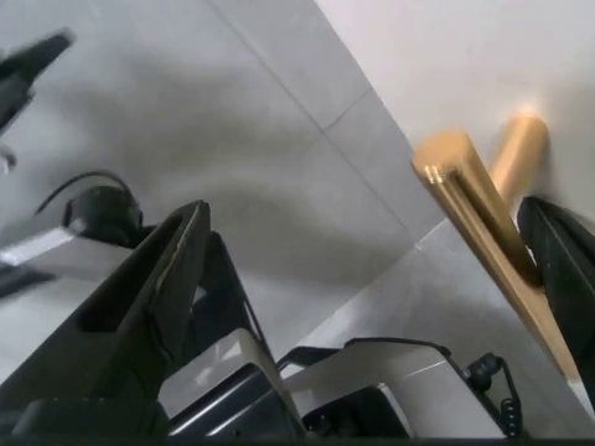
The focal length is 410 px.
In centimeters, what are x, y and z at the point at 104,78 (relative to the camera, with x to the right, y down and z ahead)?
(-24.8, -18.8, 55.4)

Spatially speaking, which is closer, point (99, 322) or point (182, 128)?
point (99, 322)

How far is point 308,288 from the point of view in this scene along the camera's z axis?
35.51 inches

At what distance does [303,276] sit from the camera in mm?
874

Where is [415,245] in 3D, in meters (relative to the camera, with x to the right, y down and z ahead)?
(0.268, 0.052, 0.901)

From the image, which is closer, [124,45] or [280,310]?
[124,45]

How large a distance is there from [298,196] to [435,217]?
325 mm

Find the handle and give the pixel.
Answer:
(474,217)

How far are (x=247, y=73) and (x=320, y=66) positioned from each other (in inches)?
4.21

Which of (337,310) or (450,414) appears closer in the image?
(450,414)

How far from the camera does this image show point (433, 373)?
519 mm

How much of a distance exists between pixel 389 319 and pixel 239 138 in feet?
1.633

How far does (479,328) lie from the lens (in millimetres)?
733

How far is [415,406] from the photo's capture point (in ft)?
1.674

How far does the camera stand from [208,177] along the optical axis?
67.6 centimetres

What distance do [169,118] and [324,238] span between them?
37.0 cm

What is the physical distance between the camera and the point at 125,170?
0.639 metres

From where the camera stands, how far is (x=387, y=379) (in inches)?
21.55
